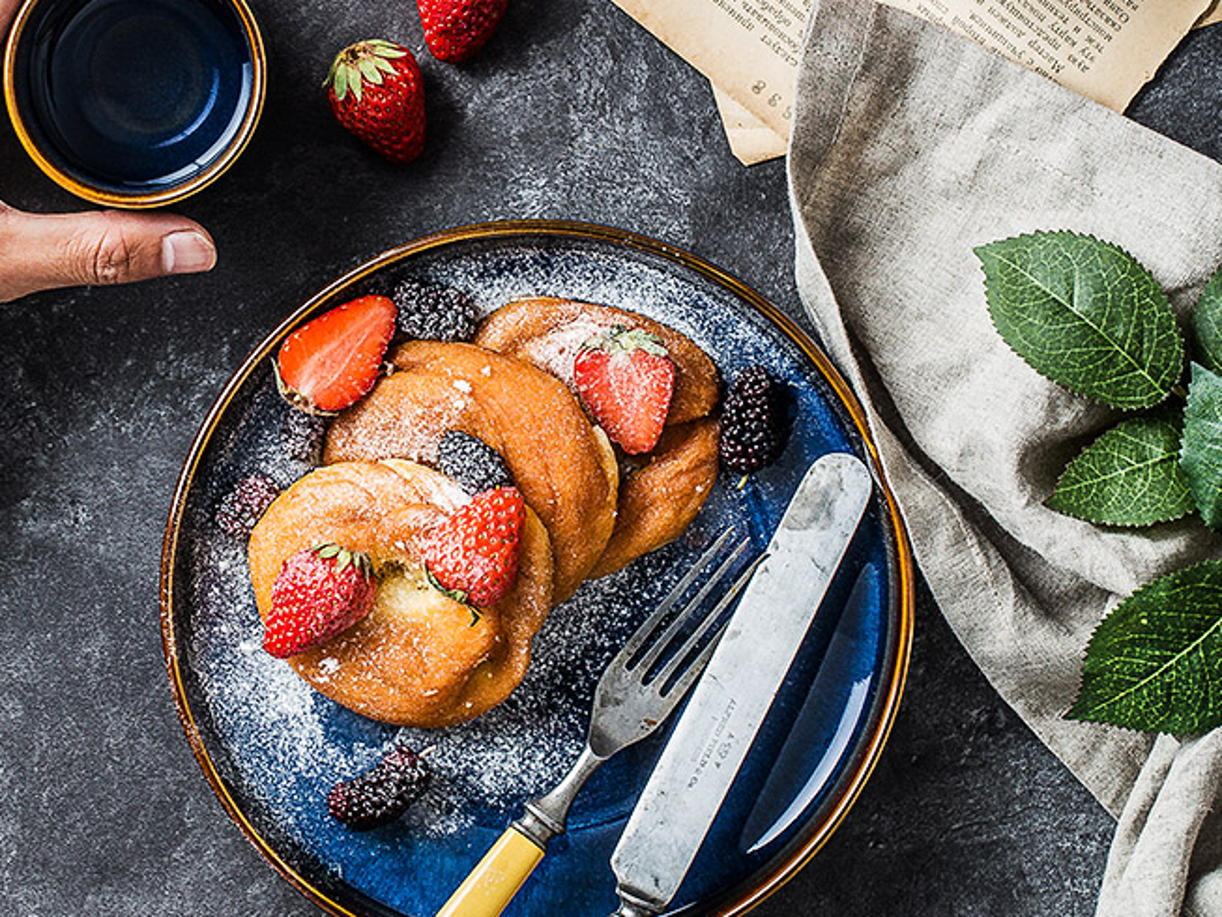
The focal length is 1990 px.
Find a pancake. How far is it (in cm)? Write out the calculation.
Pixel: (407, 611)
Endpoints: (294, 483), (500, 700)
Apparent span = sqrt((500 - 294)^2 + (700 - 483)^2) = 299 px
True span ≈ 8.3 cm
Distance = focal length * true span / apparent span = 1990 * 8.3 / 299 = 55.2 cm
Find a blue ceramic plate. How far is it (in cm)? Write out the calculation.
Pixel: (571, 650)
Endpoints: (218, 790), (880, 493)
Apparent span = sqrt((880 - 218)^2 + (790 - 493)^2) = 726 px
True span ≈ 21.1 cm
Distance = focal length * true span / apparent span = 1990 * 21.1 / 726 = 57.8 cm
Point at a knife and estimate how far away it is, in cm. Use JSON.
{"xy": [682, 807], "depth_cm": 56.4}
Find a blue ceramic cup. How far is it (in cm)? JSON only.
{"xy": [135, 73], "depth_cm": 58.1}
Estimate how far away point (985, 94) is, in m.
0.577
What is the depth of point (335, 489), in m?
0.553
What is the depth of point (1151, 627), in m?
0.556
